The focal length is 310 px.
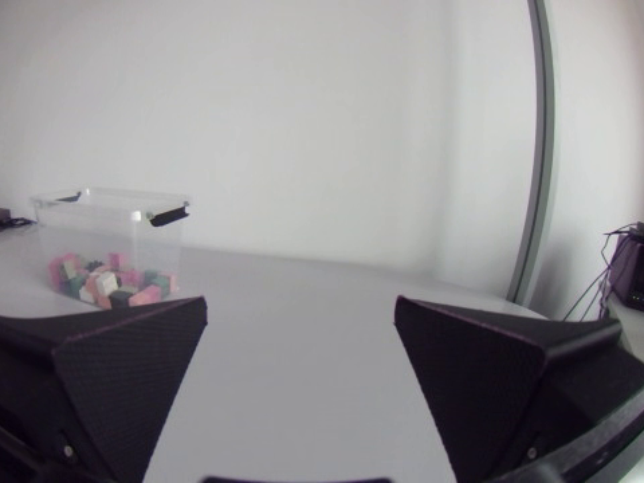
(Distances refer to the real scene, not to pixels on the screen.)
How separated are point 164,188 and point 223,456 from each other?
2.391 ft

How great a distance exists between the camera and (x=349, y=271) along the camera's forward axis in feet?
2.479

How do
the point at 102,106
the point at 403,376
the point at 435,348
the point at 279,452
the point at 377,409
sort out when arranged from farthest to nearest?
the point at 102,106
the point at 403,376
the point at 377,409
the point at 279,452
the point at 435,348

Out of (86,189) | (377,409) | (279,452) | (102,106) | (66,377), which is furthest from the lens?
(102,106)

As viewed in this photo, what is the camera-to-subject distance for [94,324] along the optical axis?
0.162 feet

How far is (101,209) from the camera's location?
333mm

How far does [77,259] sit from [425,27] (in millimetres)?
994

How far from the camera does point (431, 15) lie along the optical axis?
2.188 ft

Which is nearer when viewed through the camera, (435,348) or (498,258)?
(435,348)

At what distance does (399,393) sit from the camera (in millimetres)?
332

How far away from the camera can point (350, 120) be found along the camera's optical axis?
74.2cm

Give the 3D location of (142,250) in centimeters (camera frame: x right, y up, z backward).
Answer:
(-25.3, -1.5, -38.0)

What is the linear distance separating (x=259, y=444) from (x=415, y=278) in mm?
600

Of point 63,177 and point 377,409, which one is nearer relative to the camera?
point 377,409

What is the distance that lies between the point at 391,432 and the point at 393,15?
92.8 cm

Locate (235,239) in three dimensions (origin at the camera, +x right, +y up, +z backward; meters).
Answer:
(-0.234, 0.004, -0.805)

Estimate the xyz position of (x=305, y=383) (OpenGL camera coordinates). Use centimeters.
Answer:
(-1.8, -17.1, -34.1)

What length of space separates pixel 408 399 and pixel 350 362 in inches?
3.83

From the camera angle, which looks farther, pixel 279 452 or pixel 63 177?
pixel 63 177

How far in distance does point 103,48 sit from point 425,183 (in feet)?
3.502

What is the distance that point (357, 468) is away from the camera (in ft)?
0.727

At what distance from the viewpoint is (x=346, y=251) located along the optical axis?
830 mm

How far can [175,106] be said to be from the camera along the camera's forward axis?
27.57 inches
